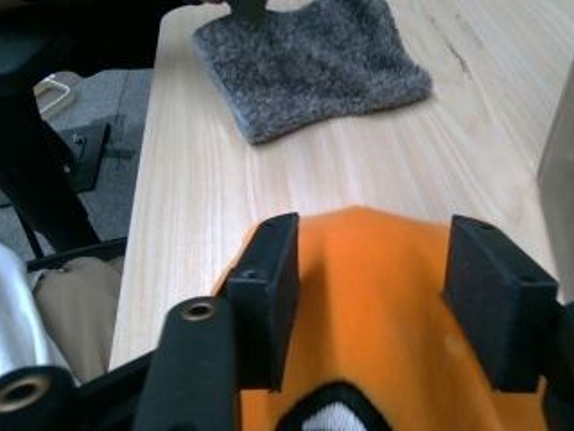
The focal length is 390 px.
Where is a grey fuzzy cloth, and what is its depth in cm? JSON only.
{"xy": [311, 67], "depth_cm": 28.1}
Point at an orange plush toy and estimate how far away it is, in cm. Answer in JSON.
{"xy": [373, 273], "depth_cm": 10.6}
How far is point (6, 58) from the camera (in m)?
0.289
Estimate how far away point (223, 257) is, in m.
0.233
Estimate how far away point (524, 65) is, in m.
0.314
